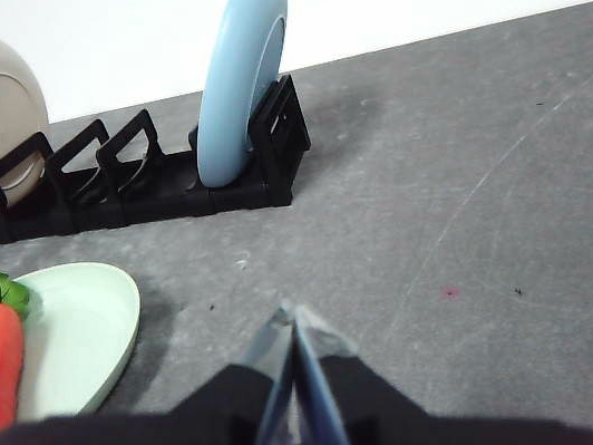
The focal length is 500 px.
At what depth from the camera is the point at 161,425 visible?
5.6cm

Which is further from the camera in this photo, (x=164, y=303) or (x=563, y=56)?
(x=563, y=56)

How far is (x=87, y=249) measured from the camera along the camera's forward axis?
468mm

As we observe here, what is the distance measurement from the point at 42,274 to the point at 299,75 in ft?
1.535

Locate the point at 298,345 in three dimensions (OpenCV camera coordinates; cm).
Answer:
(0.0, 2.7, 11.0)

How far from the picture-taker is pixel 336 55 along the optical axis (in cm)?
74.2

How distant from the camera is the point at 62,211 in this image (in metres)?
0.494

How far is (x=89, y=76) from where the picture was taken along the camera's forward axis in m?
0.824

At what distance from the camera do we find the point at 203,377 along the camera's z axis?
29.8cm

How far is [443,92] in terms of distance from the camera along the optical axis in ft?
1.783

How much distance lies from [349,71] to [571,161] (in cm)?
37.4

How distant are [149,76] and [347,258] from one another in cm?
59.1

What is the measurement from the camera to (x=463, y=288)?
29.8 centimetres

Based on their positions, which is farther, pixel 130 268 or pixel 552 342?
pixel 130 268

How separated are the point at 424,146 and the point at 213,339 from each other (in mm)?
258

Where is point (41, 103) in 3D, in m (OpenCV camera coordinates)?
(-0.287, -0.135, 0.568)

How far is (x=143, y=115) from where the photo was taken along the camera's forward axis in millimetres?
515

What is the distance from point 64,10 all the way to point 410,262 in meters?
0.704

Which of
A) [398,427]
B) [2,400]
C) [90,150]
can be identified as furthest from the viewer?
[90,150]

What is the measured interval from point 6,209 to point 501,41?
59.4 centimetres

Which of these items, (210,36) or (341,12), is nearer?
(341,12)

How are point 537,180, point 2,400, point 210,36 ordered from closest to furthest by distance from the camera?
point 2,400 → point 537,180 → point 210,36

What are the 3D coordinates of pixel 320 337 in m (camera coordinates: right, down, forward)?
(0.005, 0.025, 0.110)
